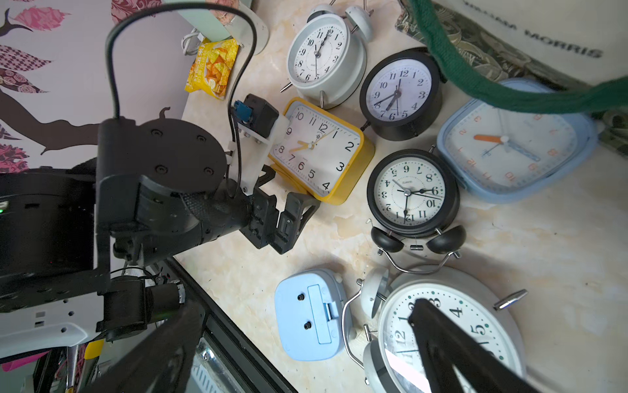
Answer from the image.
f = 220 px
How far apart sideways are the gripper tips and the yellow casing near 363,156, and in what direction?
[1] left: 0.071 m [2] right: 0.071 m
[2]
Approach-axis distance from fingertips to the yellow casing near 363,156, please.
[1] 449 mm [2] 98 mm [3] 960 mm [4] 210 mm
[4]
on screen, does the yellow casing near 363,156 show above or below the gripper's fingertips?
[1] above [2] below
[1]
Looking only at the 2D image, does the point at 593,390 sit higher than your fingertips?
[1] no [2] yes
[1]
